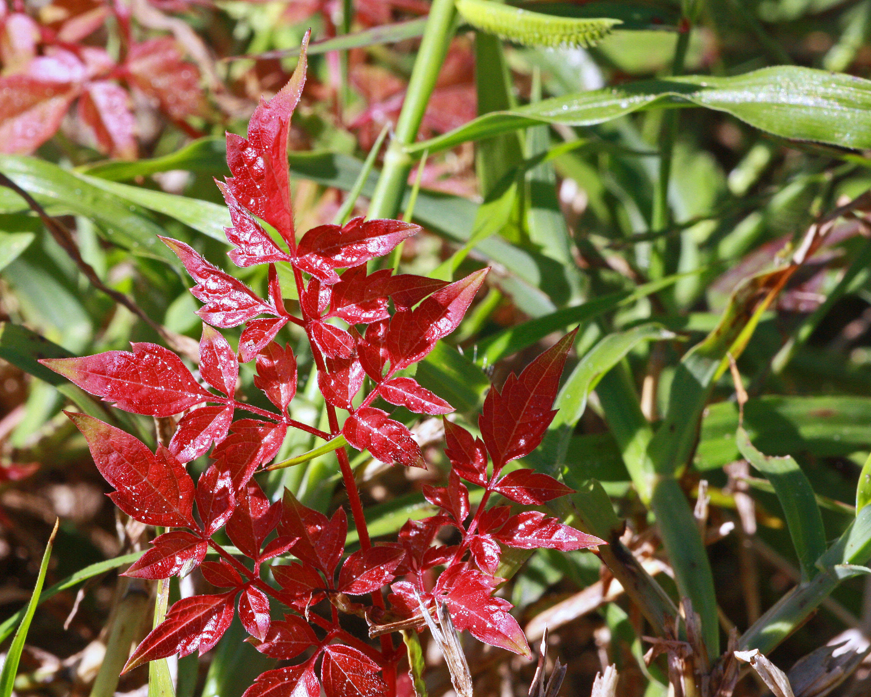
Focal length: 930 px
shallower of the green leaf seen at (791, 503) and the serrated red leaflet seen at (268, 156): The serrated red leaflet.
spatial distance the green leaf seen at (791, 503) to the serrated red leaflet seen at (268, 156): 15 cm.
